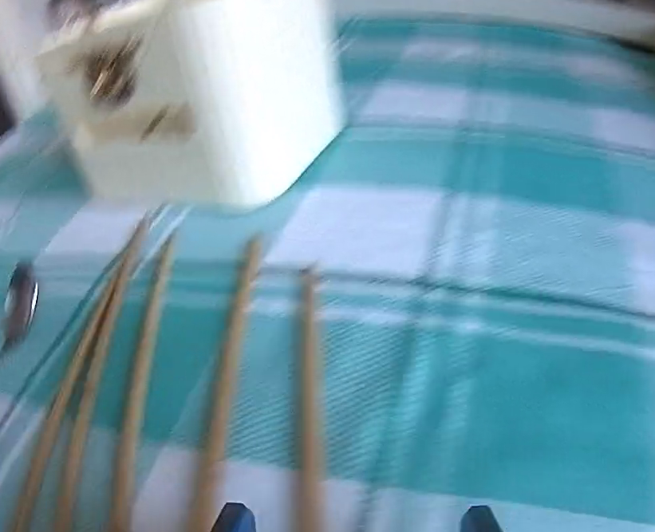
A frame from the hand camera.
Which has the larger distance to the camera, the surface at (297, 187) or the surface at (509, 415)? surface at (297, 187)
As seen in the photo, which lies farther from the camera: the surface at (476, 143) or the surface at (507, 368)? surface at (476, 143)
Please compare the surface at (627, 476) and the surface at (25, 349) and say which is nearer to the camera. surface at (627, 476)
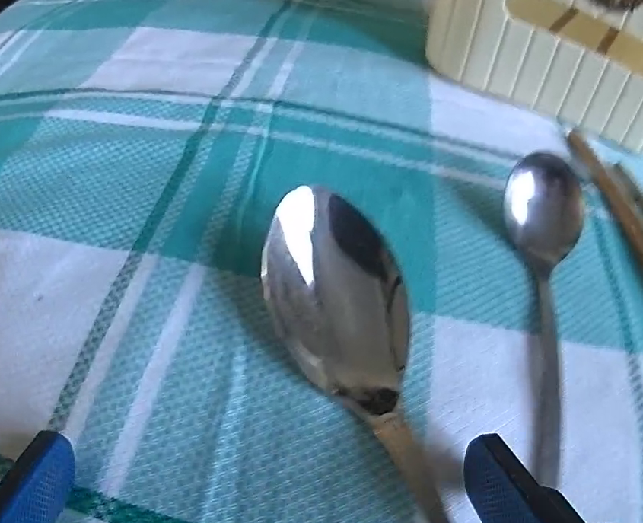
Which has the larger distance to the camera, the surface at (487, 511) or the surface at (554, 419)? surface at (554, 419)
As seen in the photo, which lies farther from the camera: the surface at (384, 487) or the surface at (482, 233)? surface at (482, 233)
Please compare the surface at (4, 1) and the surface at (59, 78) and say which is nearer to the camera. surface at (59, 78)
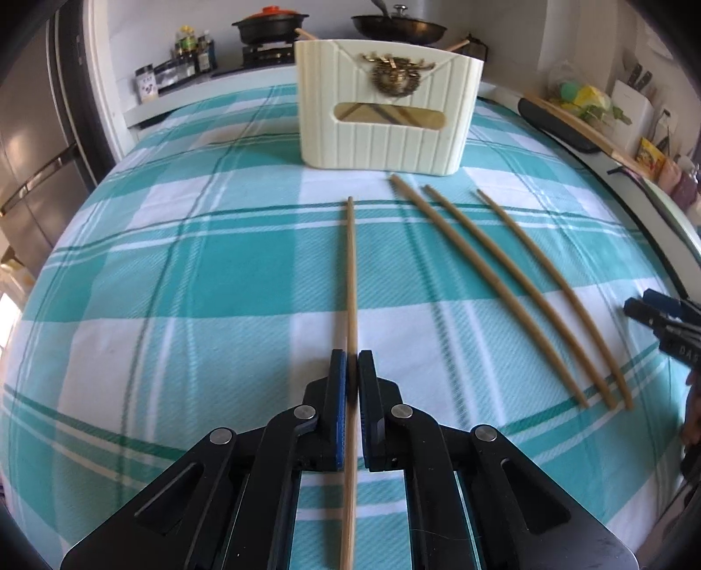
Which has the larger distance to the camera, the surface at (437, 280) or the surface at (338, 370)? surface at (437, 280)
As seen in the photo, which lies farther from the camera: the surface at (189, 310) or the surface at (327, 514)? surface at (189, 310)
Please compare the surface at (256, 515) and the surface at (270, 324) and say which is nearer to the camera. surface at (256, 515)
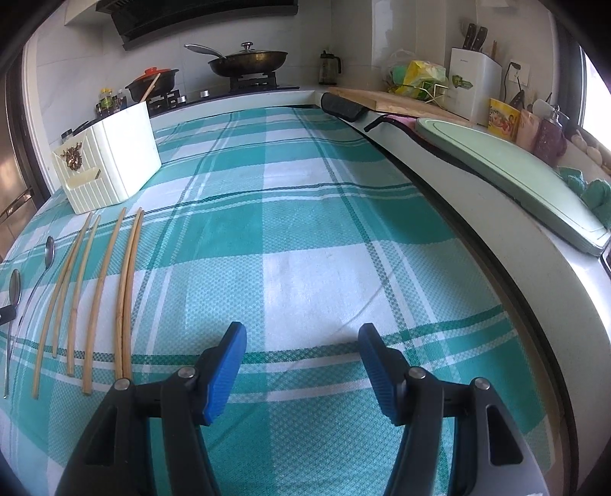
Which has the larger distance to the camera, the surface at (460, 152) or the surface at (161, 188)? surface at (161, 188)
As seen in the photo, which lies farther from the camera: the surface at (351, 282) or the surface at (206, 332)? surface at (351, 282)
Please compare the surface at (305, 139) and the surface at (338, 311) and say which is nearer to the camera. surface at (338, 311)
